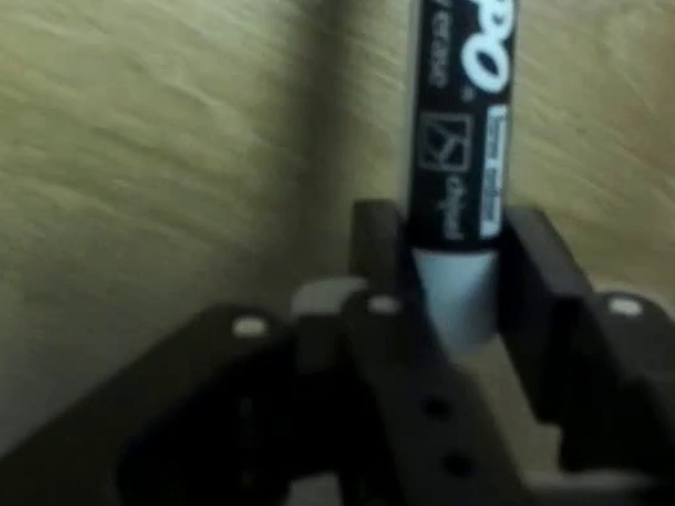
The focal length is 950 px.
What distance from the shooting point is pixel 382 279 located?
0.141 m

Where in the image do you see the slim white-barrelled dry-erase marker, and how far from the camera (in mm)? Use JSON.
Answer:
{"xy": [470, 30], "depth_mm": 153}

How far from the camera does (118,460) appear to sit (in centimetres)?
9.9

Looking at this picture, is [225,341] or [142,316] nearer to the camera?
[225,341]

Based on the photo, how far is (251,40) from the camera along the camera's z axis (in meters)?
0.220

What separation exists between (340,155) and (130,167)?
2.03 inches

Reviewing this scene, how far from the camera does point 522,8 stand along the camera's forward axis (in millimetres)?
220

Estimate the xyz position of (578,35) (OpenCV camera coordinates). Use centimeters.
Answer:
(5.6, -5.1, 22.4)

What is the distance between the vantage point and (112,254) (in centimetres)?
23.6

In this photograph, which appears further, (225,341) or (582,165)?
(582,165)

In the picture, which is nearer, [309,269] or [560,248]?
[560,248]

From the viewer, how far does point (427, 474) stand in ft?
0.306

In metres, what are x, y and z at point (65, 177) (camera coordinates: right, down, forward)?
(-0.067, -0.019, 0.228)

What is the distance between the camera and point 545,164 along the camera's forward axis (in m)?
0.235

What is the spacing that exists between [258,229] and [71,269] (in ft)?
0.160

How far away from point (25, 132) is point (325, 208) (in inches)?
3.00

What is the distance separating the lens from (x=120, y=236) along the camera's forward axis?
23.5 centimetres

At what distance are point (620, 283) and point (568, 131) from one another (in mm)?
43
